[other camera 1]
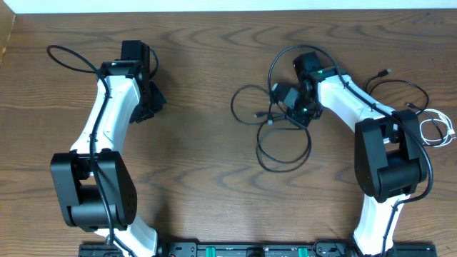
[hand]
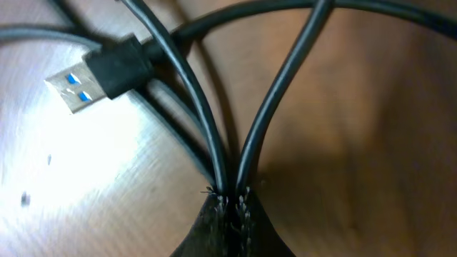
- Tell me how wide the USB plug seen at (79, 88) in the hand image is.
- Close to 17 mm.
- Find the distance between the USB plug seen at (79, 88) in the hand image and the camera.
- 85 mm.
